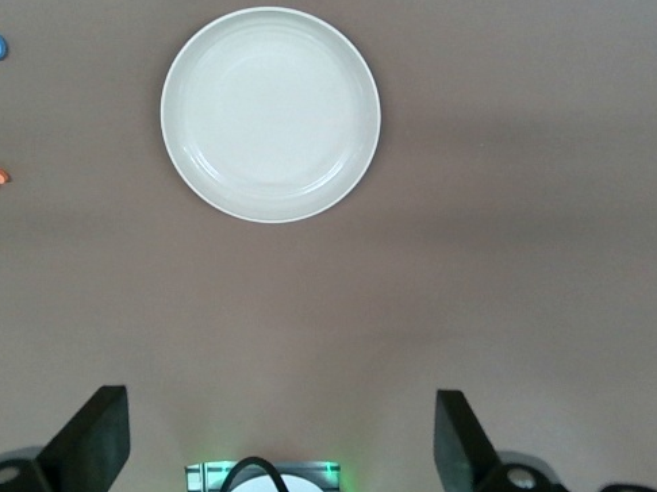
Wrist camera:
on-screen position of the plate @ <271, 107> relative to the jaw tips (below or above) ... above
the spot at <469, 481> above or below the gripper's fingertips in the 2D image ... below
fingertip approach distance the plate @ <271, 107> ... 34.1 centimeters
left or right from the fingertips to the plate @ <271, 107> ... left
